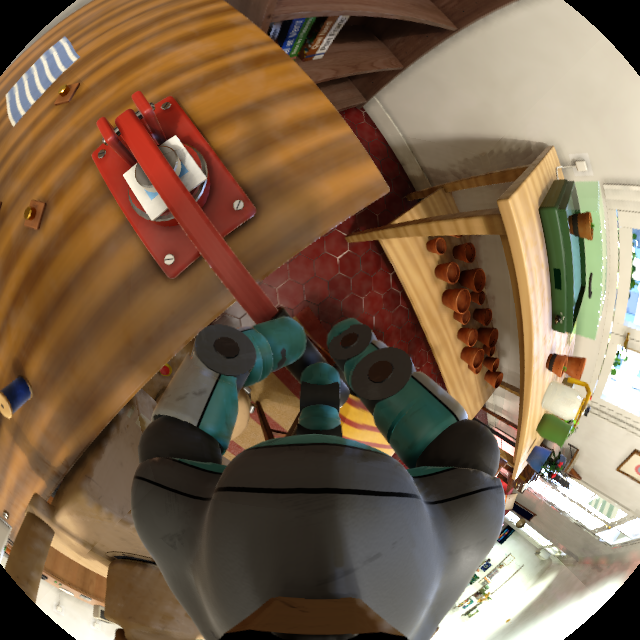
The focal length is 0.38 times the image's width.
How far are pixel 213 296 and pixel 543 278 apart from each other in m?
0.637

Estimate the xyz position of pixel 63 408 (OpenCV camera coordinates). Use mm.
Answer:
(-312, 108, 160)

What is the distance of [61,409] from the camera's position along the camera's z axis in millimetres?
159

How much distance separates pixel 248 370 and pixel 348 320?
5.6cm

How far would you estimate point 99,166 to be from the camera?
4.93 inches

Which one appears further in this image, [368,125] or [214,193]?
[368,125]

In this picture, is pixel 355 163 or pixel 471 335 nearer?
pixel 355 163

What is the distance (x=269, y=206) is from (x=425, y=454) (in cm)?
22.5

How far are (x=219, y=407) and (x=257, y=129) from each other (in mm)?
250

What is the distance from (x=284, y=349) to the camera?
100 millimetres

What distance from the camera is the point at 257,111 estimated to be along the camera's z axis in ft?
0.583

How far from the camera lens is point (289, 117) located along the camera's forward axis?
0.624 feet

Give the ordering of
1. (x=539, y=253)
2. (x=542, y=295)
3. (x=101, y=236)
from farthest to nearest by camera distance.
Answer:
(x=542, y=295)
(x=539, y=253)
(x=101, y=236)

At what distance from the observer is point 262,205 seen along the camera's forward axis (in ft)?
0.678

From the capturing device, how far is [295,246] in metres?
0.227

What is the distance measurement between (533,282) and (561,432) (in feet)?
2.631

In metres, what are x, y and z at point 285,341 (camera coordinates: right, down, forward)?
(-0.015, 0.009, 0.101)

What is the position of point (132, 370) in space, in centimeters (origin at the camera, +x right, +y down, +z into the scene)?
(-19.2, 5.2, 19.3)

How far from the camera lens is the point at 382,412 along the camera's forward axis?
2.74 inches

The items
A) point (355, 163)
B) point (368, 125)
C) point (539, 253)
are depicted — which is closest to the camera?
point (355, 163)

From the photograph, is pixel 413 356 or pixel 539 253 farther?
pixel 413 356

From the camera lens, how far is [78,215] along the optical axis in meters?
0.137

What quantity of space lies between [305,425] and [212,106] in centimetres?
29.1
